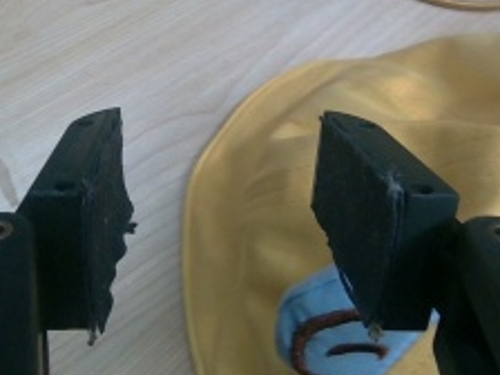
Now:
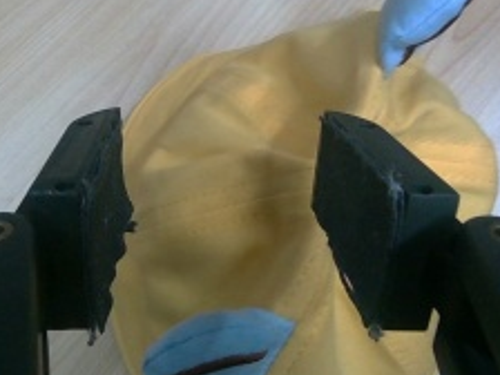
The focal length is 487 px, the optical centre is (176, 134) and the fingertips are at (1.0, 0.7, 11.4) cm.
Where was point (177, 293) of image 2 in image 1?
[291, 264]
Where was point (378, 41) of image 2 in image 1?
out of view
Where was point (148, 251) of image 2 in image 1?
[265, 216]
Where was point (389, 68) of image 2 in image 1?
out of view
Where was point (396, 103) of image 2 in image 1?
out of view
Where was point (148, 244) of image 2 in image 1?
[264, 210]
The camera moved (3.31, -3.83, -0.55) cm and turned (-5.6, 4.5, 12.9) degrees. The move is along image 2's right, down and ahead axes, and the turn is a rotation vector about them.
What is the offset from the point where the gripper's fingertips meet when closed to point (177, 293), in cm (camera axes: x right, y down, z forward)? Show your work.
Same point in image 1: (291, 264)
Lens distortion: small
Corrected for the turn = (291, 264) rotated by (5.6, -4.5, -12.9) degrees = (270, 189)
Parallax in y = 189 − 293 = -104 px
Pixels from centre = 189 − 134 = 55 px
Depth = (focal length × move down − pixels from centre × move ahead) / parallax = (487 × (-3.83) − 55 × (-0.55)) / (-104) = (-1865.21 − (-30.25)) / (-104) = -1834.96 / (-104) = 17.6 cm
Right of the camera = (x − centre x) × depth / focal length = (177 − 176) × 17.6 / 487 = 0.0 cm
Down from the camera = (y − centre y) × depth / focal length = (293 − 134) × 17.6 / 487 = 5.7 cm
Offset = (right, down, depth) − fingertips = (0.0, 5.7, 17.6) − (1.0, 0.7, 11.4) = (-1.0, 5.0, 6.2) cm
Between the fingers? no
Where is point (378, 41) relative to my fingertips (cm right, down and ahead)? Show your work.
Same point in image 1: out of view, so can't triangulate
Depth ≈ 13.7 cm
Right of the camera = (x − centre x) × depth / focal length = (378 − 176) × 13.7 / 487 = 5.7 cm
Down from the camera = (y − centre y) × depth / focal length = (41 − 134) × 13.7 / 487 = -2.6 cm
Offset = (right, down, depth) − fingertips = (5.7, -2.6, 13.7) − (1.0, 0.7, 11.4) = (4.7, -3.3, 2.3) cm
Between the fingers? no
